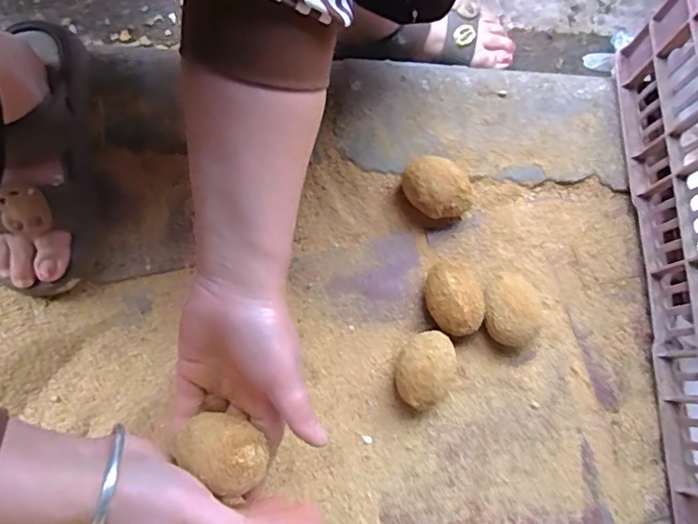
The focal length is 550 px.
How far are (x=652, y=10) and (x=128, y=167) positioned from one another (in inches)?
25.28

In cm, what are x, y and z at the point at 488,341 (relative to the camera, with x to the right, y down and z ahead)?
(12.6, 7.1, 49.5)

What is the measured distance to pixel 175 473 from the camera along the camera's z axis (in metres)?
0.318

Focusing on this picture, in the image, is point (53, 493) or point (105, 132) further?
point (105, 132)

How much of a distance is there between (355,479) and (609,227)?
0.327 m

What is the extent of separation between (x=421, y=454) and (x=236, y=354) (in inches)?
8.59

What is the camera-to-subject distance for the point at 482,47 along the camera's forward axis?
2.045ft

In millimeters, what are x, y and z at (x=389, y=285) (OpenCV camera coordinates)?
(37, 22, 506)

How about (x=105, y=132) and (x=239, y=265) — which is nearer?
(x=239, y=265)

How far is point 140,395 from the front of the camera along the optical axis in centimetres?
46.8

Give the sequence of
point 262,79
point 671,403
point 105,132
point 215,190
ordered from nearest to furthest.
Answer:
point 262,79, point 215,190, point 671,403, point 105,132

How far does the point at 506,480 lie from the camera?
469mm

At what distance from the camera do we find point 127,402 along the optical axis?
0.467 metres

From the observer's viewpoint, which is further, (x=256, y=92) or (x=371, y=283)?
(x=371, y=283)

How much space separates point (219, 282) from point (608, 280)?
14.33 inches

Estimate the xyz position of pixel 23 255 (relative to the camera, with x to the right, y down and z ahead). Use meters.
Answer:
(-0.280, -0.005, 0.472)

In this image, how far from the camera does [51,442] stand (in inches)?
12.30

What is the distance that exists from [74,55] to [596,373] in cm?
56.5

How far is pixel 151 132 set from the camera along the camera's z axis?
541 millimetres

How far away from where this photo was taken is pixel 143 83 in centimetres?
54.3

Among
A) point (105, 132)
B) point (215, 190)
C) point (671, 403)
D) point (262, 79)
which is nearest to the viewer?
point (262, 79)

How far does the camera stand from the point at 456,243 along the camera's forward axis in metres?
0.514

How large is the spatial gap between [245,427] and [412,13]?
13.93 inches
